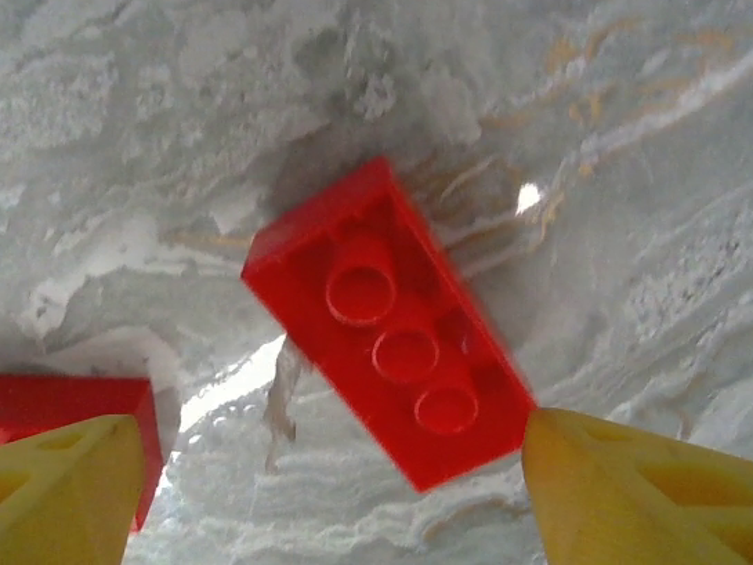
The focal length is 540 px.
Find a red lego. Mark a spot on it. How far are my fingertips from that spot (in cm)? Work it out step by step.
Where the fingertips would meet: pixel (334, 438), depth ≈ 9.3 cm
Red lego: pixel (348, 268), depth ≈ 9.8 cm
Forward = object depth − fingertip depth = 9.8 − 9.3 = 0.5 cm
Right of the fingertips ≈ 0.3 cm
Down from the fingertips ≈ -2.9 cm
Total distance = √(forward² + right² + down²) = √(0.5² + 0.3² + (-2.9)²) = 3.0 cm
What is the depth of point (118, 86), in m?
0.106
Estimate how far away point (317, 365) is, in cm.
10.3
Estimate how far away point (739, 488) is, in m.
0.065
